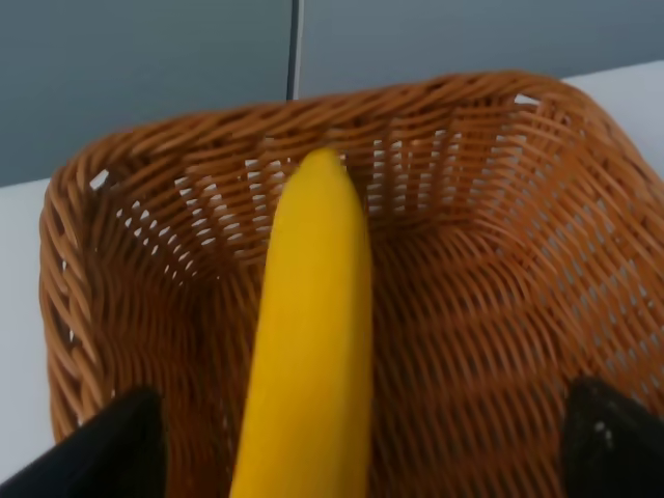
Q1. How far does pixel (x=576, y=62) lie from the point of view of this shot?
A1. Around 18.4 in

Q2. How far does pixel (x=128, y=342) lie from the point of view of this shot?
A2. Around 6.9 in

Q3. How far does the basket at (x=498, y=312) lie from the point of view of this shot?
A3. Around 9.1 in

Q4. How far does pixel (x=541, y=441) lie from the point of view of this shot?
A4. Around 8.2 in

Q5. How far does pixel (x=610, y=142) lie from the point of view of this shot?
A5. Around 8.3 in

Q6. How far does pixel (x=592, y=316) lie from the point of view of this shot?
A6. Around 8.8 in

